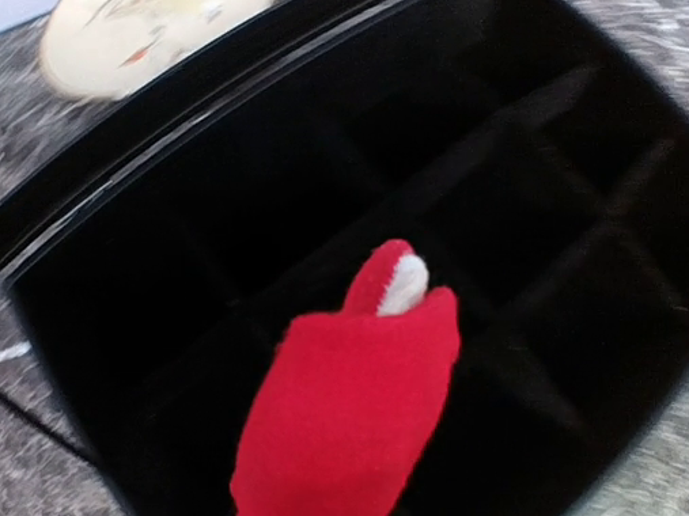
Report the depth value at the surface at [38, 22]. ~33.7 centimeters
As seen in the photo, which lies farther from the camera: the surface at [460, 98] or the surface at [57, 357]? The surface at [460, 98]
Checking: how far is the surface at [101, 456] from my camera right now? ~16.0 centimeters
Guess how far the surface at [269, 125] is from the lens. ~23.3 centimeters
